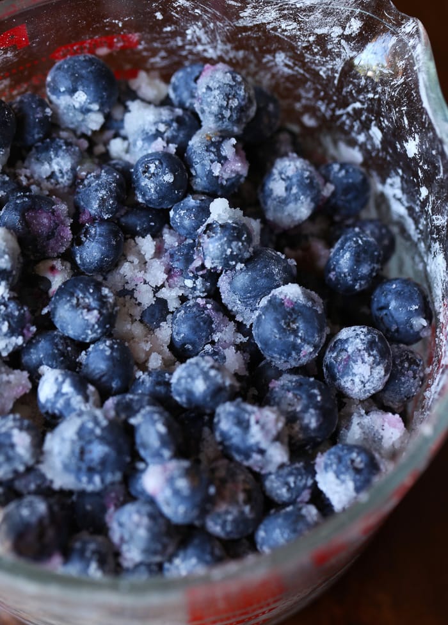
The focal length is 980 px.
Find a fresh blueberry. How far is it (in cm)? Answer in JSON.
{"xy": [85, 452], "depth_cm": 17.0}
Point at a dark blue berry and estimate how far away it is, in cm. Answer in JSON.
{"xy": [358, 362], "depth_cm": 19.1}
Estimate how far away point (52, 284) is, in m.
0.197
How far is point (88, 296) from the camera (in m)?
0.189
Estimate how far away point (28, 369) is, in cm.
19.0
